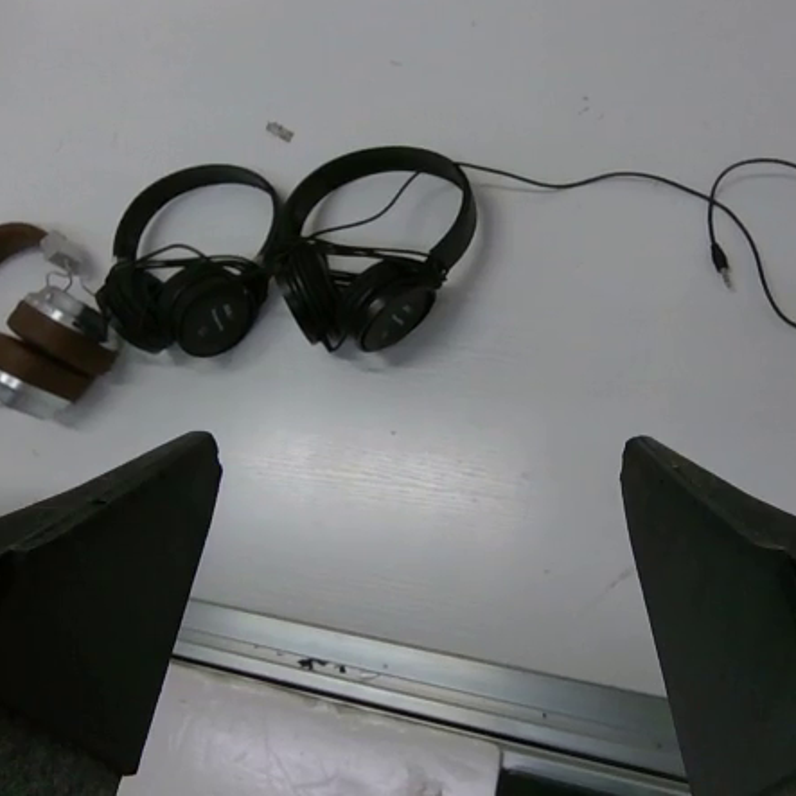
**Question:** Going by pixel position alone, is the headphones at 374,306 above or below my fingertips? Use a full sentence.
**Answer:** In the photo, the headphones at 374,306 is above the fingertips.

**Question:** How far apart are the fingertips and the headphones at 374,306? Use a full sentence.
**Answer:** Measured from the fingertips, the headphones at 374,306 is 12.6 inches away.

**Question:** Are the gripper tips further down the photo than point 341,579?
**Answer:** No.

